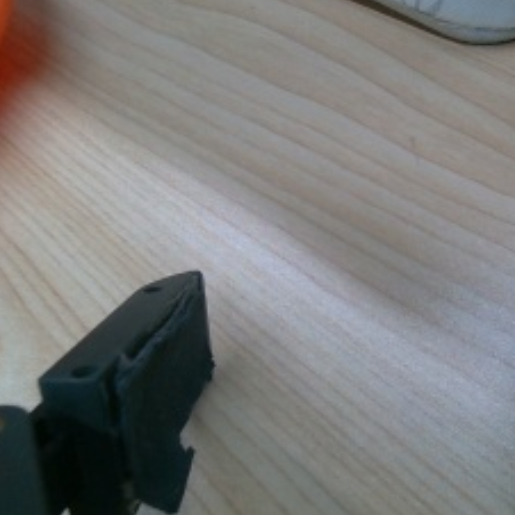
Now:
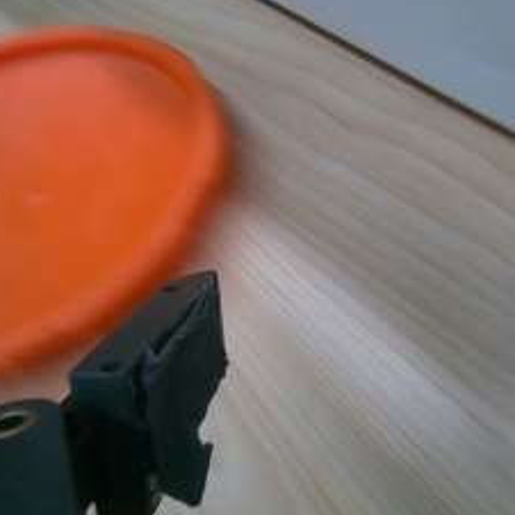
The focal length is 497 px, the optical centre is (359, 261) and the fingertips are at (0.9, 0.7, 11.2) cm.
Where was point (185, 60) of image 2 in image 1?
out of view
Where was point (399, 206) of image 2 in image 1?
[238, 74]
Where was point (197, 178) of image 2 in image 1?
out of view
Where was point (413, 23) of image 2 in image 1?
out of view
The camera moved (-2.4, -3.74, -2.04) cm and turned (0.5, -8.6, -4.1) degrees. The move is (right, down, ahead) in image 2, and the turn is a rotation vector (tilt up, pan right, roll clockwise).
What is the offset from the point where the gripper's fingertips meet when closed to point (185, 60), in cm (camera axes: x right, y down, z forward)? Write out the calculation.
In image 1: out of view, so can't triangulate
Depth ≈ 19.3 cm
Right of the camera = (x − centre x) × depth / focal length = (185 − 359) × 19.3 / 497 = -6.8 cm
Down from the camera = (y − centre y) × depth / focal length = (60 − 261) × 19.3 / 497 = -7.8 cm
From the fingertips = (right, down, depth) − fingertips = (-6.8, -7.8, 19.3) − (0.9, 0.7, 11.2) = (-7.7, -8.5, 8.1) cm
If I closed now, would that point be between the fingertips? no
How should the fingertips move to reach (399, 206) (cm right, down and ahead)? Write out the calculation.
In image 1: (238, 74)
Lens distortion: small
Corrected for the turn = (238, 74) rotated by (-0.5, 8.6, 4.1) degrees = (328, 78)
Parallax in y = 78 − 206 = -128 px
Pixels from centre = 78 − 261 = -183 px
Depth = (focal length × move down − pixels from centre × move ahead) / parallax = (497 × (-3.74) − (-183) × (-2.04)) / (-128) = (-1858.78 − 373.32) / (-128) = -2232.1 / (-128) = 17.4 cm
Right of the camera = (x − centre x) × depth / focal length = (399 − 359) × 17.4 / 497 = 1.4 cm
Down from the camera = (y − centre y) × depth / focal length = (206 − 261) × 17.4 / 497 = -1.9 cm
From the fingertips = (right, down, depth) − fingertips = (1.4, -1.9, 17.4) − (0.9, 0.7, 11.2) = (0.5, -2.6, 6.2) cm
If I closed now, would that point be between the fingertips? no
